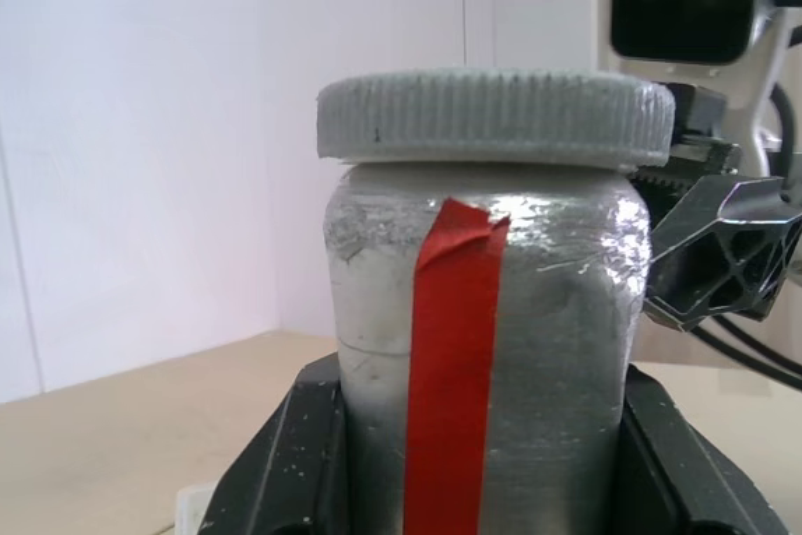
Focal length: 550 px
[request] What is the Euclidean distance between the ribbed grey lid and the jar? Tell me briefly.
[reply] Approximately 3.3 cm.
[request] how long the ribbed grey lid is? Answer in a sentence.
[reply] I'd put the ribbed grey lid at 4.4 cm.
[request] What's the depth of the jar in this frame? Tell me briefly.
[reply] Maybe 6.4 cm.
